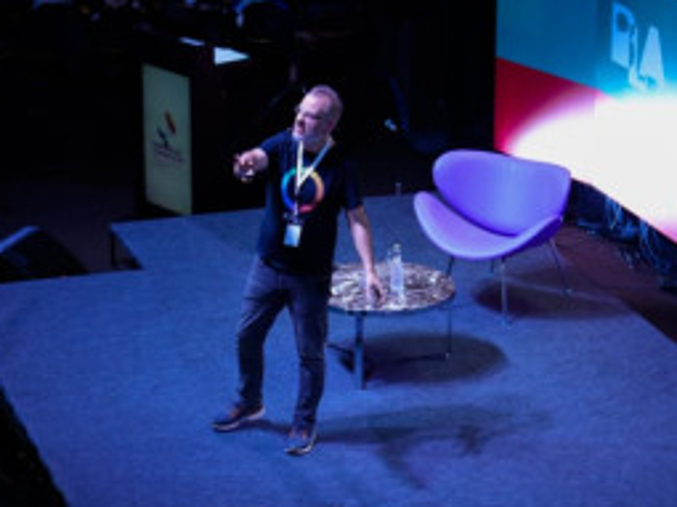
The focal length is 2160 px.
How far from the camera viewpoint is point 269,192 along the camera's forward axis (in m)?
8.01

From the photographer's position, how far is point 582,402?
878 cm

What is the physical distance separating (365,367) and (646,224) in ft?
7.80

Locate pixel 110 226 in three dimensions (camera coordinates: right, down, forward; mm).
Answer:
(-1178, -137, 11189)

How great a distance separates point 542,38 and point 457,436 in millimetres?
3609

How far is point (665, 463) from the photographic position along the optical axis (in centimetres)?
817

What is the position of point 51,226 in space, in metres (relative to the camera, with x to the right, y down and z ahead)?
(-1.54, -0.14, 11.69)

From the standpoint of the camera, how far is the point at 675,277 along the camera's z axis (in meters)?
10.6

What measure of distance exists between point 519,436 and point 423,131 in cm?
479

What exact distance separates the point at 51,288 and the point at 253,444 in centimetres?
207

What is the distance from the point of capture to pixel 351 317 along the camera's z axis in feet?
31.9

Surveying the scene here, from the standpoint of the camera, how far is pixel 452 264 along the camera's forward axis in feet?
33.2

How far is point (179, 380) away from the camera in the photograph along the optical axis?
8984mm

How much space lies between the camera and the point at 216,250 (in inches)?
418

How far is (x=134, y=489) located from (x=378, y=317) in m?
2.08

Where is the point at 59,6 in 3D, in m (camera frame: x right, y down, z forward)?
(-1.79, -1.59, 13.96)

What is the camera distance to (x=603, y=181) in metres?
11.1
